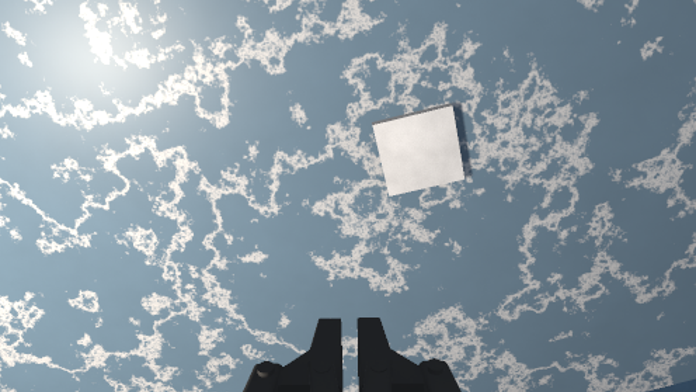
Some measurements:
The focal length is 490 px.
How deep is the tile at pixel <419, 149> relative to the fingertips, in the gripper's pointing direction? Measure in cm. 27 centimetres.
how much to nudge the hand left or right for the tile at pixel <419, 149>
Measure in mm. 63 millimetres to the right.
